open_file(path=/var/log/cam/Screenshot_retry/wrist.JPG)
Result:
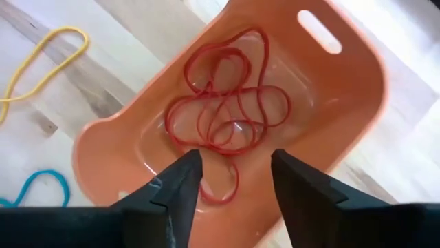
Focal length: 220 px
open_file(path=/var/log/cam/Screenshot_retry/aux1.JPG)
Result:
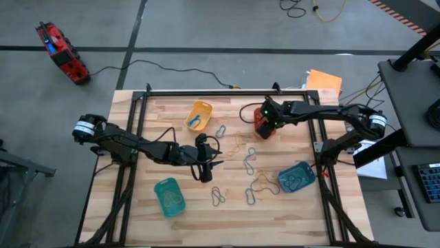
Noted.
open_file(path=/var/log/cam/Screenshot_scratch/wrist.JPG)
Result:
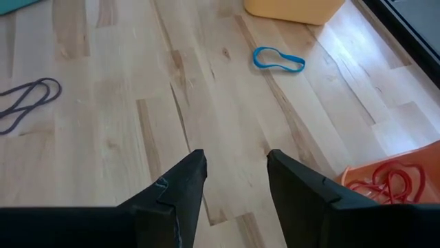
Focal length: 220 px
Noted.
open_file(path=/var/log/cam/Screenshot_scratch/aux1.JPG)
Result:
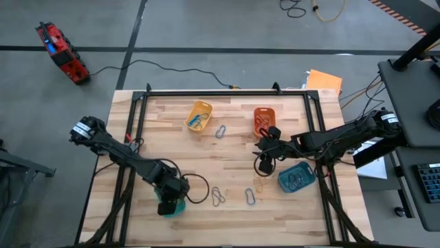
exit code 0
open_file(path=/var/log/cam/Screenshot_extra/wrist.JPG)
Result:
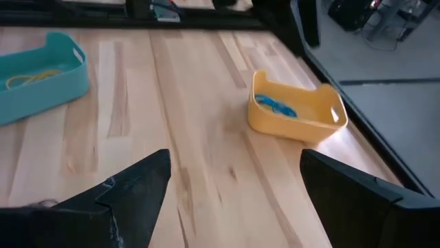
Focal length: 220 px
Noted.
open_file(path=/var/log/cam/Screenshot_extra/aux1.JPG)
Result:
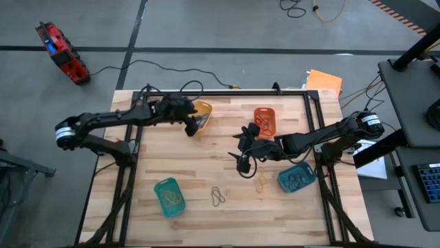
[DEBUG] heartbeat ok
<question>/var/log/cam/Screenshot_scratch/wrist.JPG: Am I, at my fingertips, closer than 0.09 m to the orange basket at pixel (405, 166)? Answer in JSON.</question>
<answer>{"estimate": false}</answer>
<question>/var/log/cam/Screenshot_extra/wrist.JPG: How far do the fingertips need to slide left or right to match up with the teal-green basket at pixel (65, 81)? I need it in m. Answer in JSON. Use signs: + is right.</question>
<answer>{"right_m": -0.221}</answer>
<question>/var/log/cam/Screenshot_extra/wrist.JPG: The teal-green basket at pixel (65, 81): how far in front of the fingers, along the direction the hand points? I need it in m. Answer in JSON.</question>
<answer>{"estimate_m": 0.207}</answer>
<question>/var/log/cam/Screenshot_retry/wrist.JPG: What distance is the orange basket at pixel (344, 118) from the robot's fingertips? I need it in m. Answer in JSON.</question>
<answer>{"estimate_m": 0.070}</answer>
